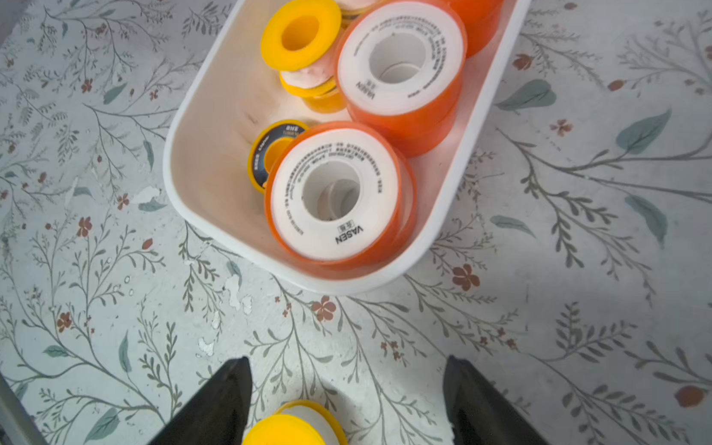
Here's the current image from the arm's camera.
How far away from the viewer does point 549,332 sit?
15.6 centimeters
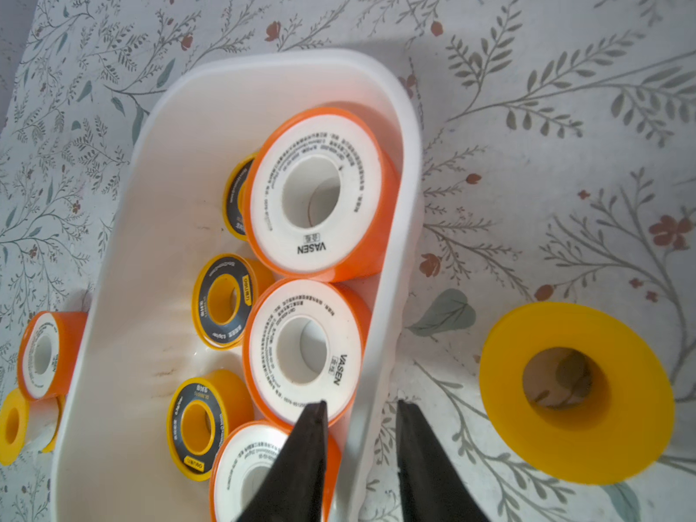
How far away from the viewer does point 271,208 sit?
13.8 centimeters
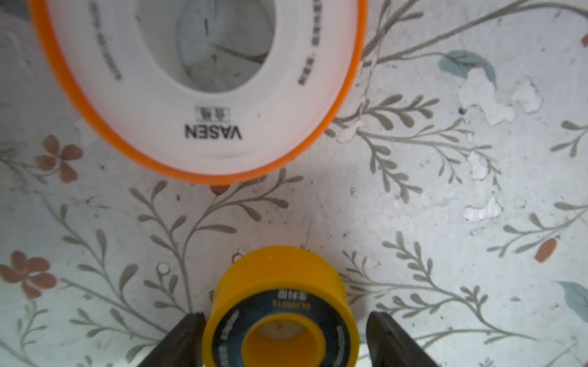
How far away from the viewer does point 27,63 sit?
7.6 centimeters
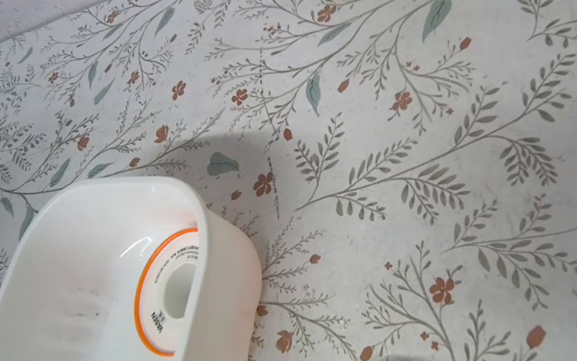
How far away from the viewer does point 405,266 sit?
22.5 centimeters
